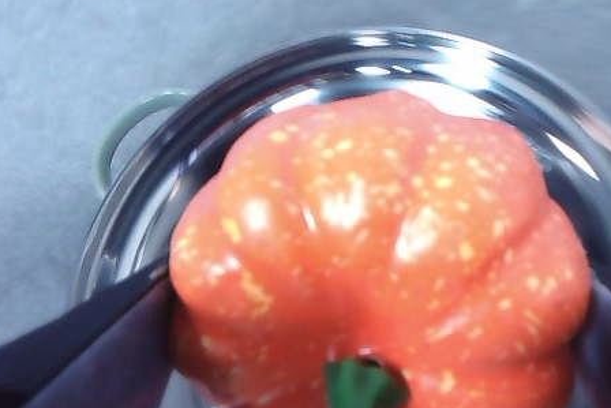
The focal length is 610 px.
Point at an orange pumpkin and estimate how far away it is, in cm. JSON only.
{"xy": [383, 227], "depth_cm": 10.4}
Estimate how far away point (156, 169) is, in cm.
28.9
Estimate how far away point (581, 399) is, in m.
0.229
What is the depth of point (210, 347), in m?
0.111
